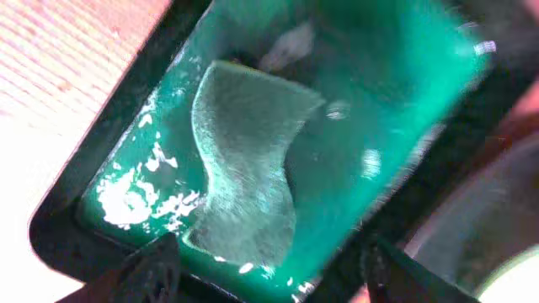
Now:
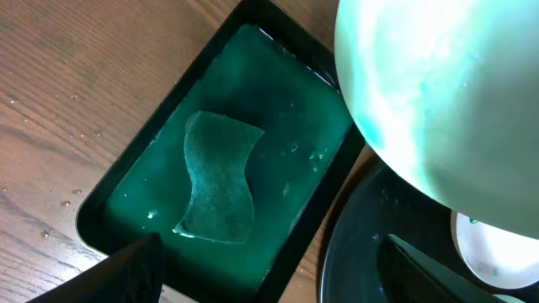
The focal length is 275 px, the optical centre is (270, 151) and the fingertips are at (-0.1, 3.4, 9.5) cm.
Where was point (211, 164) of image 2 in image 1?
[233, 152]
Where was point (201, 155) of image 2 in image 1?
[218, 137]
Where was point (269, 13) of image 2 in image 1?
out of view
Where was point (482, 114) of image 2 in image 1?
out of view
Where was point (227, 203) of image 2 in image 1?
[255, 211]
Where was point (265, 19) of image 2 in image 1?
out of view
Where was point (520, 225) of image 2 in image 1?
out of view
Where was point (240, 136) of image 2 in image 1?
[281, 107]
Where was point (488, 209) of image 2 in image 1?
out of view
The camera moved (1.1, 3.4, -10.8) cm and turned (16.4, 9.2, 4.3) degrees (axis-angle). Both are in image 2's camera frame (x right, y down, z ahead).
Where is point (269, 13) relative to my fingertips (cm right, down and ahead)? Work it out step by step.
Match in image 1: out of view, so can't triangulate
Depth by eye: about 27.6 cm
Right of the camera: about -0.1 cm
Down from the camera: about -14.1 cm
From the fingertips = (right, down, depth) - fingertips = (-0.1, -14.1, 27.6) - (-0.1, 3.4, 9.5) = (0.0, -17.5, 18.1) cm
Would closing now pinch that exact spot? no
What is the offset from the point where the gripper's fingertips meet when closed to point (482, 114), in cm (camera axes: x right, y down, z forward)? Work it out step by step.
Match in image 1: out of view, so can't triangulate
Depth by eye: about 17.2 cm
Right of the camera: about 13.5 cm
Down from the camera: about -2.4 cm
From the fingertips = (right, down, depth) - fingertips = (13.5, -2.4, 17.2) - (-0.1, 3.4, 9.5) = (13.6, -5.8, 7.7) cm
Would closing now pinch that exact spot? no
